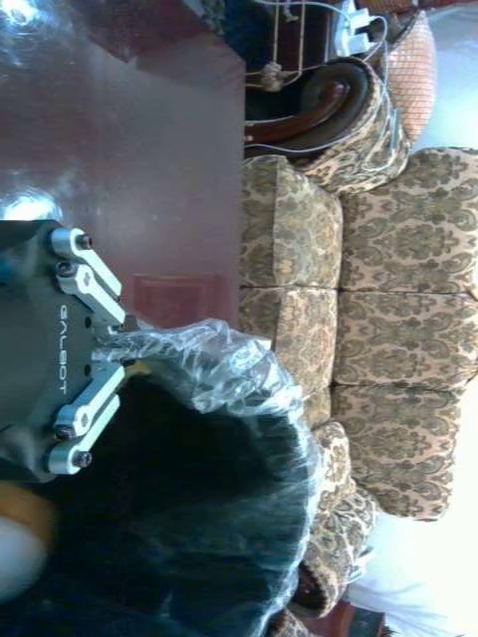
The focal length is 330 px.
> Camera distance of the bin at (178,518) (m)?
Roughly 0.26 meters.
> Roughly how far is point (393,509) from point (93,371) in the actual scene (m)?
Roughly 2.17 meters.
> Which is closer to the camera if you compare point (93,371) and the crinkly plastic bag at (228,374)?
Point (93,371).
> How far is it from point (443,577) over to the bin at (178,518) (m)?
Roughly 2.70 meters.
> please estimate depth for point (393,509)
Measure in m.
Roughly 1.90 meters.
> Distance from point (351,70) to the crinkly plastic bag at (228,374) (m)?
Roughly 1.44 meters.
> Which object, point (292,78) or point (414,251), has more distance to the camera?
Point (414,251).
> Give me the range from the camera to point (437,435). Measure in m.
Roughly 1.81 meters.
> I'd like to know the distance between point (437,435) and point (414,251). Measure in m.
Roughly 1.03 meters.
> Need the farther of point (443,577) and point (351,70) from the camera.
Point (443,577).
